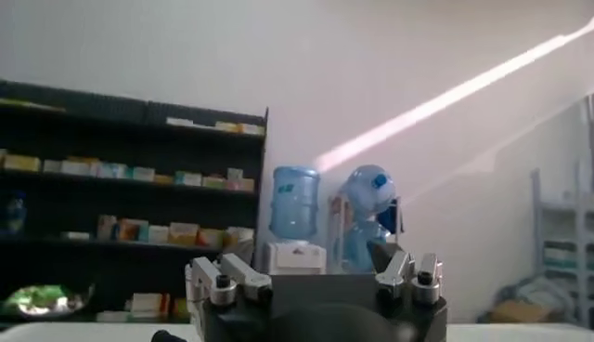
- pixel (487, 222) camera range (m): 2.20
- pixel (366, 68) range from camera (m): 2.14
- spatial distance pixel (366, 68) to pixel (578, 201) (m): 1.80
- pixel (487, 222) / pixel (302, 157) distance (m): 1.44
